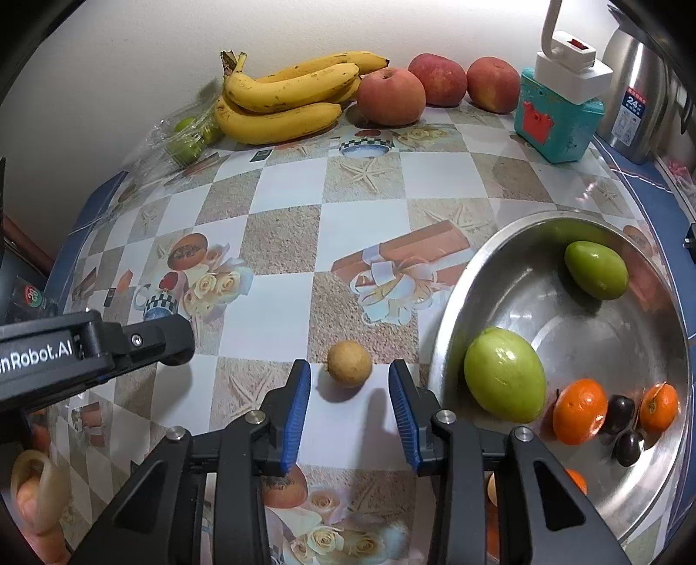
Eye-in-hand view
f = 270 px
(1) Point column 515, row 275 — depth? I need it in cm. A rough figure will do.
Solution: Approximately 14 centimetres
(2) I'm wondering how far point column 199, row 195 is from point column 515, row 275. I need it in cm. A rough figure will do.
Solution: Approximately 30 centimetres
(3) Does point column 359, row 272 appear closer to the camera than point column 436, row 429 in this picture? (Y/N)
Solution: N
(4) which is deeper point column 280, row 418 or point column 153, row 214
Solution: Point column 153, row 214
(5) In this picture, how far from the camera is point column 199, row 195? I need it in cm. A rough figure will do.
Solution: Approximately 24 centimetres
(6) Please report the distance between the lens and point column 485, row 285. I need it in cm. A rough figure will do.
Solution: Approximately 13 centimetres
(7) Checking: how far is point column 359, row 272 from point column 280, row 418? I need it in cm. A rough figure will do.
Solution: Approximately 11 centimetres
